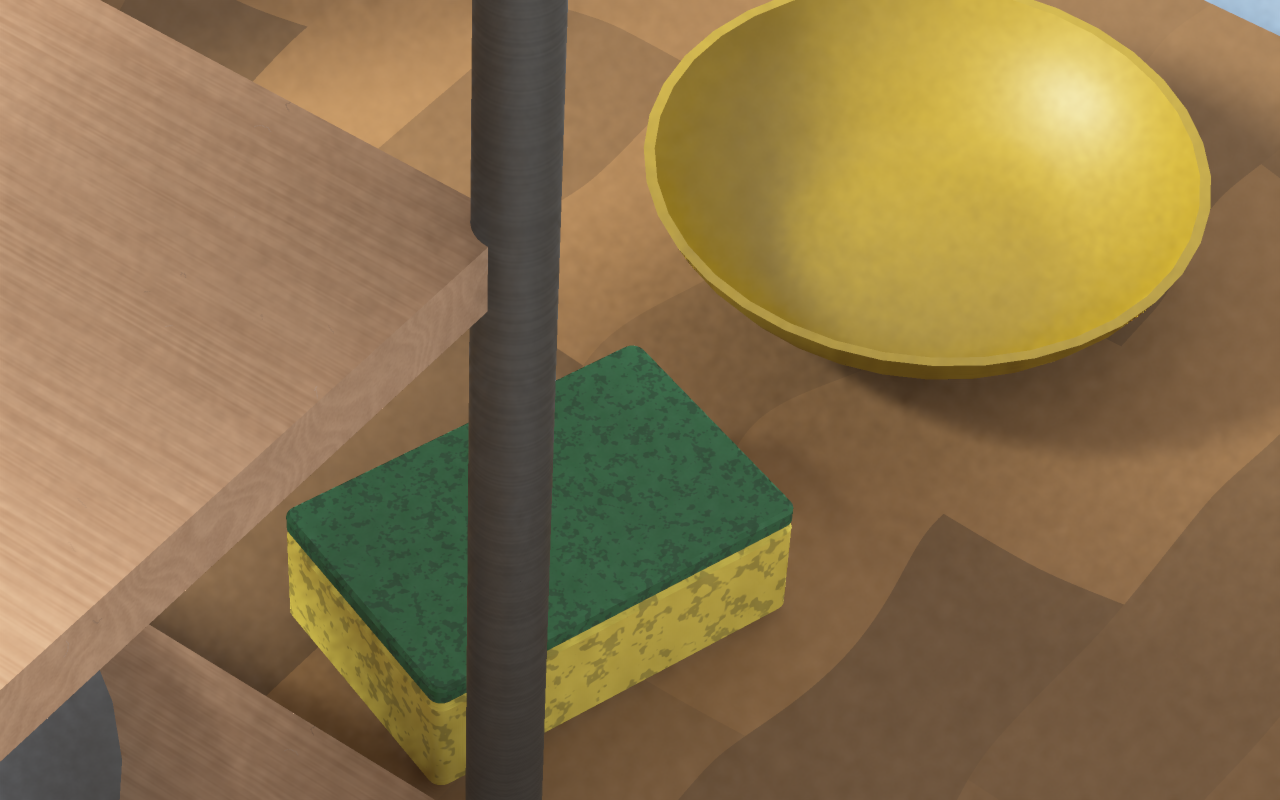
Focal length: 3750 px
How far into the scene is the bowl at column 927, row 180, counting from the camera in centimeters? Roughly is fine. 107 centimeters
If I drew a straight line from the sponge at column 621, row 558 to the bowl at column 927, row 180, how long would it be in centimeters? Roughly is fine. 20 centimeters
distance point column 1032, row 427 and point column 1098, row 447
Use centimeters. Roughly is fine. 2 centimeters
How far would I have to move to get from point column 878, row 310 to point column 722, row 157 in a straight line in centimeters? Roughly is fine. 7 centimeters
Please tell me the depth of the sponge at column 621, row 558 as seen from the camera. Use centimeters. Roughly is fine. 92 centimeters
